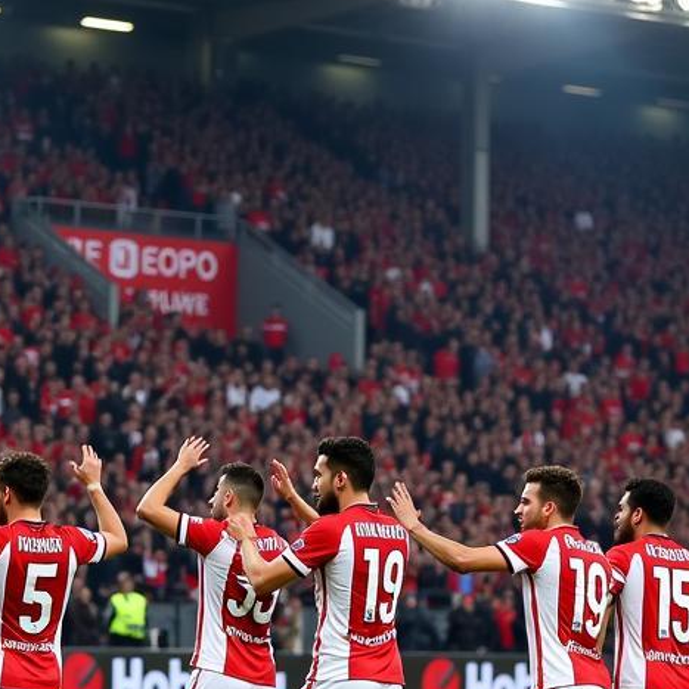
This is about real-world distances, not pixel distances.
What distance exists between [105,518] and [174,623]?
22.0 meters

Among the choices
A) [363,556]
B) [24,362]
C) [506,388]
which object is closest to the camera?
[363,556]

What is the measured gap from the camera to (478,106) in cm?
4830

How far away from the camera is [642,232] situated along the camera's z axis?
51014mm

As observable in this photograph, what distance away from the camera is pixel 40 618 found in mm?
11089

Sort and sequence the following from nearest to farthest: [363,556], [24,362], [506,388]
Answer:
[363,556], [24,362], [506,388]

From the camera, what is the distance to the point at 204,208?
45.7 metres

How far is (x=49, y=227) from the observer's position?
41838mm

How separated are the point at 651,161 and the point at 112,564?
24207 mm

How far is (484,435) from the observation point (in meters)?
39.9

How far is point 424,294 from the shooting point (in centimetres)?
4448

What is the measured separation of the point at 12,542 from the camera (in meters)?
11.0

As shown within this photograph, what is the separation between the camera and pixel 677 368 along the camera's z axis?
46.3m

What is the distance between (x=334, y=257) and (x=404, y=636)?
12.0 meters

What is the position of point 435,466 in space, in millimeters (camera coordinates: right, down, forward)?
(1541, 2064, 39809)

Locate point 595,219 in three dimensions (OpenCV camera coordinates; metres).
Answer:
(5.34, -2.66, 50.98)

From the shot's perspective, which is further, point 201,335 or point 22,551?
point 201,335

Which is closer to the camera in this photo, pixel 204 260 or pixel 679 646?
pixel 679 646

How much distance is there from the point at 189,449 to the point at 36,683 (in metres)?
1.33

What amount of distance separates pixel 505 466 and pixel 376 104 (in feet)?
47.5

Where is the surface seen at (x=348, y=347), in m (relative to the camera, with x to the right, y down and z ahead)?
(0.08, 0.05, 42.52)

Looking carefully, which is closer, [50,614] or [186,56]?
[50,614]

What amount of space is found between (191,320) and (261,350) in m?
3.32
